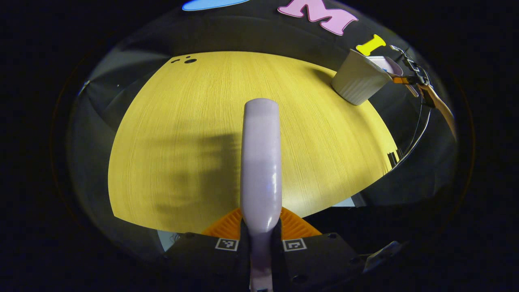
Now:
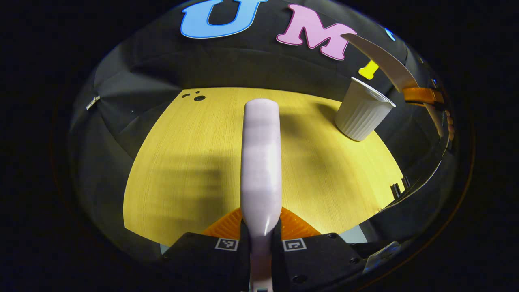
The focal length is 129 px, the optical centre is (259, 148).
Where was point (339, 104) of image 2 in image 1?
[334, 72]
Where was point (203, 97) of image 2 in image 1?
[194, 60]
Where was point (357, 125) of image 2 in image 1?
[354, 90]
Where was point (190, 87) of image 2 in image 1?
[180, 54]
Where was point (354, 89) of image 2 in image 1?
[353, 59]
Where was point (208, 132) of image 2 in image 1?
[204, 90]
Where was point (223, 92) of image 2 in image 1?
[216, 56]
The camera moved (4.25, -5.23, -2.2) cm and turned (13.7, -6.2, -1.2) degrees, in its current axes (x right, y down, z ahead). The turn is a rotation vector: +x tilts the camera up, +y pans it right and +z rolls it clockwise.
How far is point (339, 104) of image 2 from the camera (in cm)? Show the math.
Same point in image 1: (334, 72)
Lens distortion: too large to triangulate
Depth by eye ≈ 67.8 cm
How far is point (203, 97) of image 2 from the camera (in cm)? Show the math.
Same point in image 1: (194, 60)
Lens distortion: too large to triangulate
Depth by eye ≈ 53.4 cm
